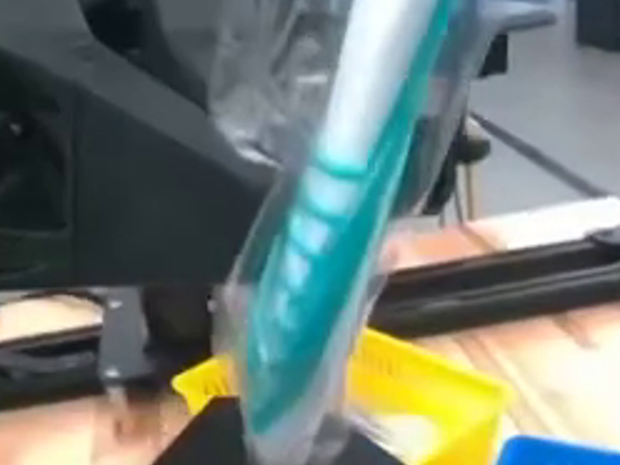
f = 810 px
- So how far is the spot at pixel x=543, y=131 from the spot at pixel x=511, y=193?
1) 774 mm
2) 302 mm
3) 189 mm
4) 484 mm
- 1)
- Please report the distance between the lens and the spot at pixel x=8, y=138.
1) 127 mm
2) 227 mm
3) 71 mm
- 1)
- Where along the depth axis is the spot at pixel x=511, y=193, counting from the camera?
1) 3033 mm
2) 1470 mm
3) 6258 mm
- 1)
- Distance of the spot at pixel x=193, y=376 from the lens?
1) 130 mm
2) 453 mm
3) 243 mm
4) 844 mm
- 2)
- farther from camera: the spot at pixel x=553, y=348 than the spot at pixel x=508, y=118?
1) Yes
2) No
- 2)
